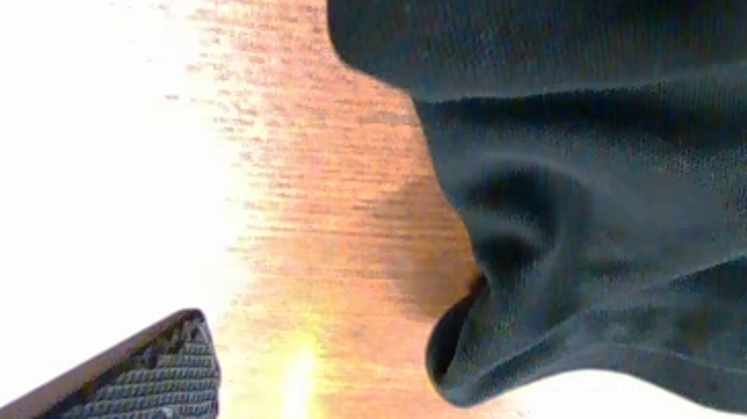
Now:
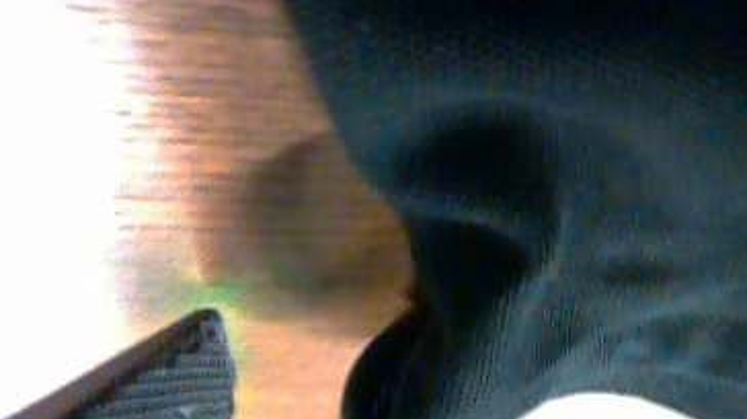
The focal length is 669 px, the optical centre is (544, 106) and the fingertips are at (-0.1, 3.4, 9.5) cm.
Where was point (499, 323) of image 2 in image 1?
[522, 284]
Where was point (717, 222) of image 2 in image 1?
[654, 234]
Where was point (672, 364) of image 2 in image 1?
[646, 343]
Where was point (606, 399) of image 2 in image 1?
[606, 378]
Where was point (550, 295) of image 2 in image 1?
[555, 277]
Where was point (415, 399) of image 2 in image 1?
[473, 332]
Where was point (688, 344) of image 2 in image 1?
[655, 327]
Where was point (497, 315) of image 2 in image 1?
[520, 280]
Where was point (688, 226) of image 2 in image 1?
[638, 237]
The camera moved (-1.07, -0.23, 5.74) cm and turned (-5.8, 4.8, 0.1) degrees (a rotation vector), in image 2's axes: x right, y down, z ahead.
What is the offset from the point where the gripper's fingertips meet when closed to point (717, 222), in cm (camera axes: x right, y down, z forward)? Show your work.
In image 1: (654, 234)
Lens distortion: small
Without the rotation = (654, 234) rotated by (5.8, -4.8, -0.1) degrees = (596, 164)
Shift in x = 596 - 717 = -121 px
Pixels from centre = 596 - 544 = 52 px
Depth = (focal length × move right - pixels from centre × move ahead) / shift = (669 × (-1.07) - 52 × 5.74) / (-121) = (-715.83 - 298.48) / (-121) = -1014.31 / (-121) = 8.4 cm
Right of the camera = (x - centre x) × depth / focal length = (717 - 544) × 8.4 / 669 = 2.2 cm
Down from the camera = (y - centre y) × depth / focal length = (222 - 106) × 8.4 / 669 = 1.5 cm
Offset = (right, down, depth) - fingertips = (2.2, 1.5, 8.4) - (-0.1, 3.4, 9.5) = (2.3, -1.9, -1.1) cm
If I closed now, would that point be between the fingertips? no
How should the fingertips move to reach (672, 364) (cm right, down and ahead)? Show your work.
In image 1: (646, 343)
Lens distortion: small
Without the rotation = (646, 343) rotated by (5.8, -4.8, -0.1) degrees = (587, 267)
Shift in y = 267 - 364 = -97 px
Pixels from centre = 267 - 106 = 161 px
Depth = (focal length × move down - pixels from centre × move ahead) / shift = (669 × (-0.23) - 161 × 5.74) / (-97) = (-153.87 - 924.14) / (-97) = -1078.01 / (-97) = 11.1 cm
Right of the camera = (x - centre x) × depth / focal length = (672 - 544) × 11.1 / 669 = 2.1 cm
Down from the camera = (y - centre y) × depth / focal length = (364 - 106) × 11.1 / 669 = 4.3 cm
Offset = (right, down, depth) - fingertips = (2.1, 4.3, 11.1) - (-0.1, 3.4, 9.5) = (2.2, 0.9, 1.6) cm
If I closed now, would that point be between the fingertips? maybe
